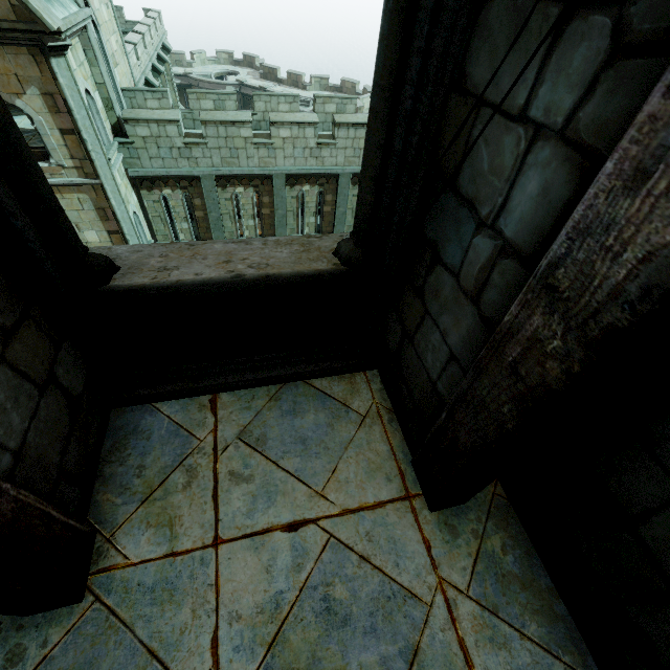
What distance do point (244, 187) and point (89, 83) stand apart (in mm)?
6270

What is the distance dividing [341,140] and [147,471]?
16.3m

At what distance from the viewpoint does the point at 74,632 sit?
1642 millimetres

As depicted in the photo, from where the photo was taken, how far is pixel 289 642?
5.52ft

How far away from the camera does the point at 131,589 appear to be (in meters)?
1.77

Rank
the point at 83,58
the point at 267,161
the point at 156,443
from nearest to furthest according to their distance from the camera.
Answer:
the point at 156,443 → the point at 83,58 → the point at 267,161

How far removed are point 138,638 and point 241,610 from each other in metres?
0.49

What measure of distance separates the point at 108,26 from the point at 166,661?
69.7ft

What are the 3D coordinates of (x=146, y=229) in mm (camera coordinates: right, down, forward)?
(-9043, -5035, 16031)

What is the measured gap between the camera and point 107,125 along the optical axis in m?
12.8

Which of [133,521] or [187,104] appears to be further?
[187,104]

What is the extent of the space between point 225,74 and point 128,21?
1969cm

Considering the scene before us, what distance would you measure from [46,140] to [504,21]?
14.9m

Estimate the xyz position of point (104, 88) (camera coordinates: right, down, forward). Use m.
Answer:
(-8.45, -9.02, 12.26)

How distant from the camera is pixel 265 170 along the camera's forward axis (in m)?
15.3

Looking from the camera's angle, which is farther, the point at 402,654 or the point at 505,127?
the point at 402,654

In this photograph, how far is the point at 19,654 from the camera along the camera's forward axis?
1577 mm

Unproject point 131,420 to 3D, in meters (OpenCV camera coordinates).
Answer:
(-1.45, 0.61, 2.38)

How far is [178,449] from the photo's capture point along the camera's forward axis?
2.27 meters

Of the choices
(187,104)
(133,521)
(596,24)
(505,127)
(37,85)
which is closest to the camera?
(596,24)

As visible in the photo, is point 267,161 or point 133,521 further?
point 267,161

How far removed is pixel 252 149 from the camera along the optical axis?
14.6m

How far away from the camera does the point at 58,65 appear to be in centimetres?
962
